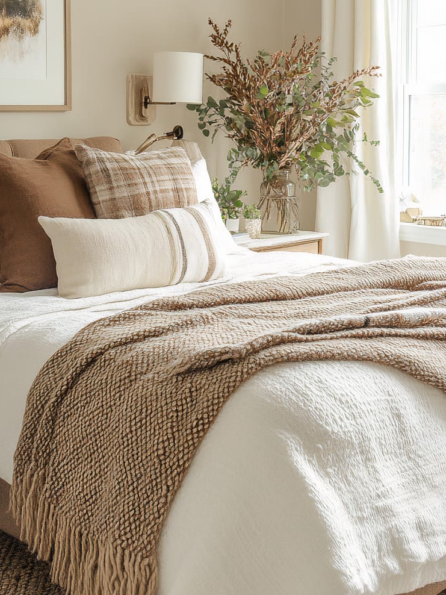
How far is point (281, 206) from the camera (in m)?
4.18
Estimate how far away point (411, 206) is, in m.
4.41
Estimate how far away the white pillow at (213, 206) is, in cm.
331.8
